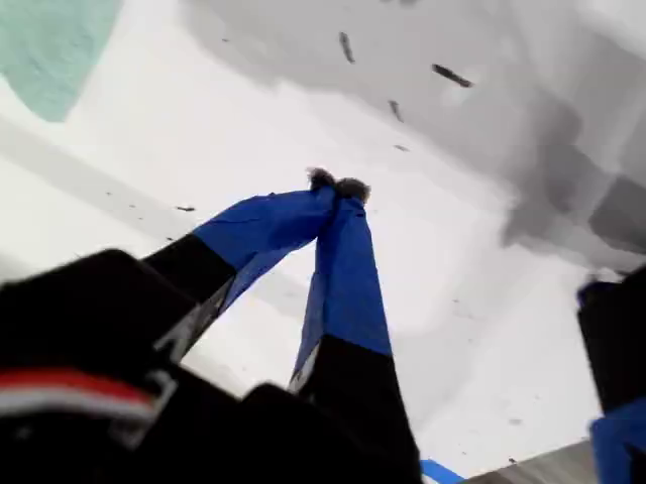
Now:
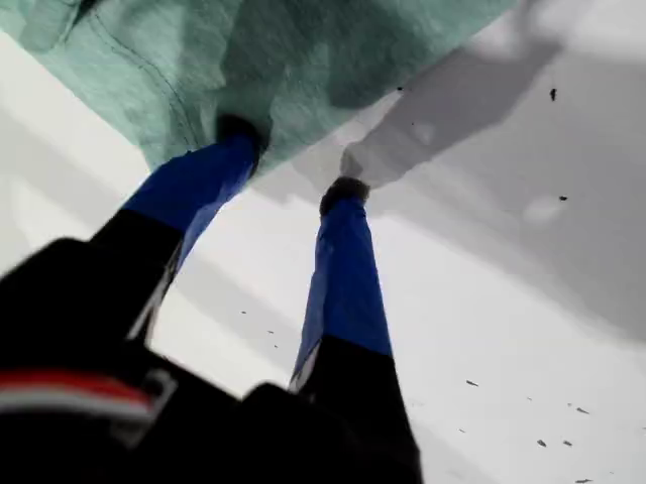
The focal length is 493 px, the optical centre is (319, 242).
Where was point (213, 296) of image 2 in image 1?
[97, 175]
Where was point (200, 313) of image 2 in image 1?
[92, 194]
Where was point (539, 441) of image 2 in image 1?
hidden
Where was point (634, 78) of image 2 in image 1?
out of view
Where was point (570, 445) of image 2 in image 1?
hidden
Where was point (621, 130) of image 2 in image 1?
out of view
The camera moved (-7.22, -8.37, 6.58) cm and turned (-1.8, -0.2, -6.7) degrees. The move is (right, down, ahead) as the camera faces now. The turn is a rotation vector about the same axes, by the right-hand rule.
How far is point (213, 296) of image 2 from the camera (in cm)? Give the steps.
In image 1: (97, 175)
Lens distortion: small
Without the rotation = (97, 175) rotated by (1.8, 0.2, 6.7) degrees = (108, 134)
Shift in y = 134 - 296 = -162 px
Pixels from centre = 134 - 242 = -108 px
Depth = (focal length * move down - pixels from centre * move ahead) / shift = (493 * (-8.37) - (-108) * 6.58) / (-162) = (-4126.41 - (-710.64)) / (-162) = -3415.77 / (-162) = 21.1 cm
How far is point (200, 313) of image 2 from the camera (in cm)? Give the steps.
In image 1: (92, 194)
Lens distortion: small
Without the rotation = (92, 194) rotated by (1.8, 0.2, 6.7) degrees = (101, 152)
Shift in y = 152 - 313 = -161 px
Pixels from centre = 152 - 242 = -90 px
Depth = (focal length * move down - pixels from centre * move ahead) / shift = (493 * (-8.37) - (-90) * 6.58) / (-161) = (-4126.41 - (-592.2)) / (-161) = -3534.21 / (-161) = 22.0 cm
